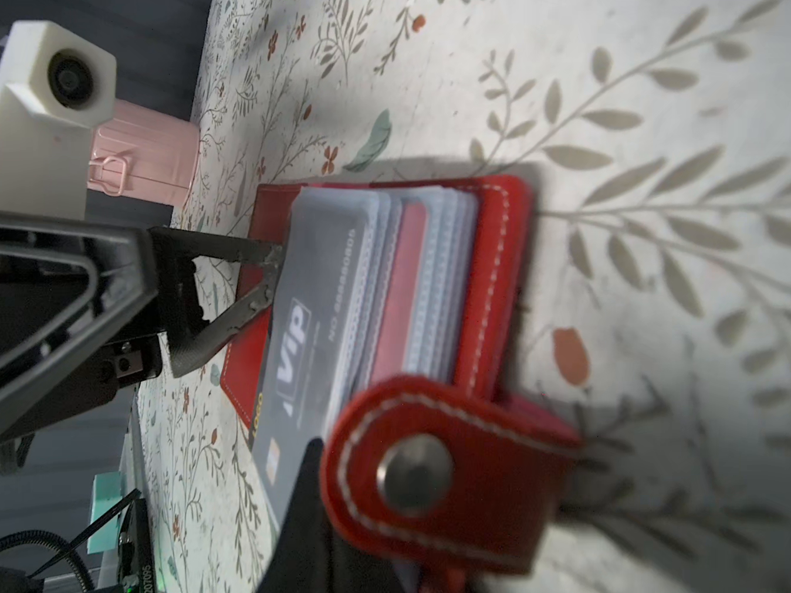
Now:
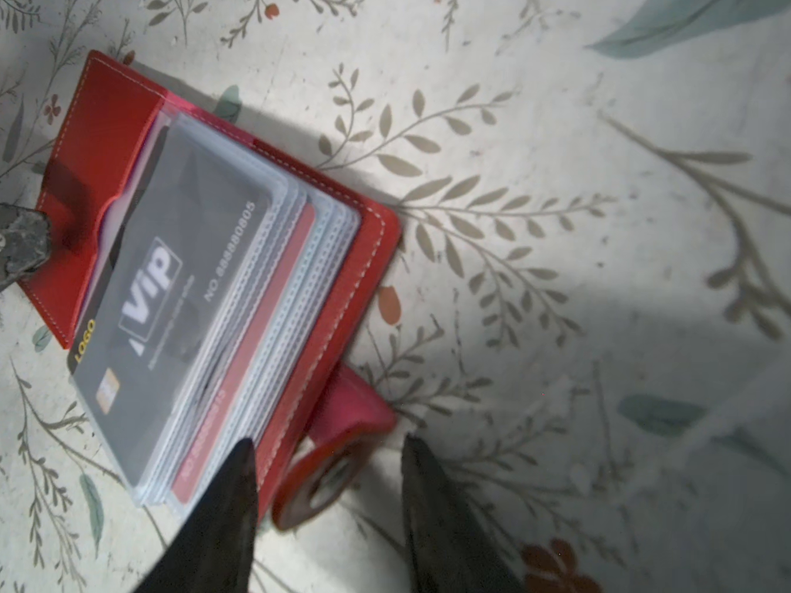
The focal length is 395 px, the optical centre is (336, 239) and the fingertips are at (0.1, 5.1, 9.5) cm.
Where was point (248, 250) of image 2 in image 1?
[356, 276]
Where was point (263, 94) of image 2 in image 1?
[411, 111]
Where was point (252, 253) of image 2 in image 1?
[359, 278]
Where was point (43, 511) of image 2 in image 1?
[243, 522]
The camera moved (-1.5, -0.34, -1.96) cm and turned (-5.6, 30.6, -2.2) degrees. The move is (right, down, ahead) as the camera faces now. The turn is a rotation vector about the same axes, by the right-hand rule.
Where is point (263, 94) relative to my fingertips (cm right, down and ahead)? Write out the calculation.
In image 1: (411, 111)
Lens distortion: small
With the camera's turn undone = (411, 111) rotated by (5.6, -30.6, 2.2) degrees = (198, 59)
Disparity in x = 198 - 263 = -65 px
Pixels from centre = 198 - 336 = -138 px
Depth = (focal length · move right - pixels from centre · move ahead) / disparity = (395 · (-1.5) - (-138) · (-1.96)) / (-65) = (-592.5 - 270.48) / (-65) = -862.98 / (-65) = 13.3 cm
Right of the camera ≈ -2.5 cm
Down from the camera ≈ -4.6 cm
From the fingertips = (right, down, depth) - fingertips = (-2.5, -4.6, 13.3) - (0.1, 5.1, 9.5) = (-2.6, -9.7, 3.8) cm
Between the fingers? no
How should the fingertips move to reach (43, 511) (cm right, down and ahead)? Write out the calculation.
In image 1: (243, 522)
Lens distortion: small
With the camera's turn undone = (243, 522) rotated by (5.6, -30.6, 2.2) degrees = (-38, 540)
Disparity in x = -38 - 43 = -81 px
Pixels from centre = -38 - 336 = -374 px
Depth = (focal length · move right - pixels from centre · move ahead) / disparity = (395 · (-1.5) - (-374) · (-1.96)) / (-81) = (-592.5 - 733.04) / (-81) = -1325.54 / (-81) = 16.4 cm
Right of the camera ≈ -12.2 cm
Down from the camera ≈ 10.6 cm
From the fingertips = (right, down, depth) - fingertips = (-12.2, 10.6, 16.4) - (0.1, 5.1, 9.5) = (-12.3, 5.5, 6.9) cm
Between the fingers? no
